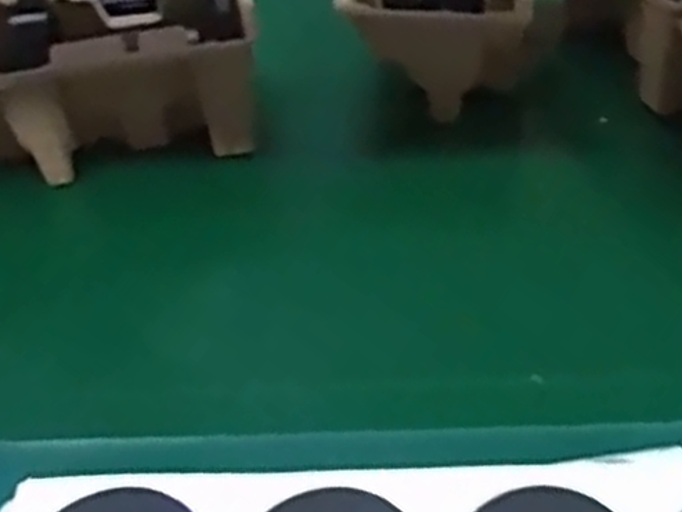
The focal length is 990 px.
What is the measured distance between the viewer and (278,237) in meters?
0.840

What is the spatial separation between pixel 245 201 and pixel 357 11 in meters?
0.187

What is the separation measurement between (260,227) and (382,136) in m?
0.127

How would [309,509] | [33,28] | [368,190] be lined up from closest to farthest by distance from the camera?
[309,509] → [33,28] → [368,190]

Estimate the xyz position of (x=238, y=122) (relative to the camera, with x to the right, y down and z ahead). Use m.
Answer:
(-0.074, -0.099, 0.737)

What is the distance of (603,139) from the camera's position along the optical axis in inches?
30.89

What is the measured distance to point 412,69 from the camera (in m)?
0.744

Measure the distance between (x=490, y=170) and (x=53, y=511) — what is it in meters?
0.458

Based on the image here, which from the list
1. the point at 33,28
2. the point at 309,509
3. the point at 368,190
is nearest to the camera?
the point at 309,509

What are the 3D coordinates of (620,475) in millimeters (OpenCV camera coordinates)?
(141, 111, 494)

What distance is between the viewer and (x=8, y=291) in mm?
787

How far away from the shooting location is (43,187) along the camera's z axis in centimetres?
75.8

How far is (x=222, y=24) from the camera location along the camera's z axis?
0.743 metres

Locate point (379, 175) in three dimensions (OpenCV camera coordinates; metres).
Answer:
(0.033, -0.068, 0.823)

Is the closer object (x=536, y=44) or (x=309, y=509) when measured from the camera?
(x=309, y=509)

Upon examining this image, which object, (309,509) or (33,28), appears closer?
(309,509)

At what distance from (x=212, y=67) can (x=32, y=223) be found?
0.623 ft

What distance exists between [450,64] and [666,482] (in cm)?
36.8

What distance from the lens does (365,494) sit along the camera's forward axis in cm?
48.8

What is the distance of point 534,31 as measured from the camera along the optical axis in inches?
34.78

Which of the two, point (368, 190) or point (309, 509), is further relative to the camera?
point (368, 190)

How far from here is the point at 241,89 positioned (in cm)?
71.6
